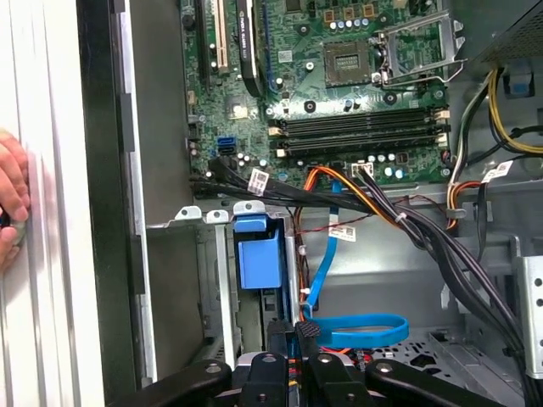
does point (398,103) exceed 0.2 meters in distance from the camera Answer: yes
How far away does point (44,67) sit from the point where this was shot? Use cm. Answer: 37.1 centimeters
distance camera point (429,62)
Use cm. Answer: 30.9 centimeters
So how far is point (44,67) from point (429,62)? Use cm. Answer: 40.5 centimeters
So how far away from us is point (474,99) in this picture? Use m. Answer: 0.298 meters
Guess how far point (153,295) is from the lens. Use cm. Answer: 22.7 centimeters
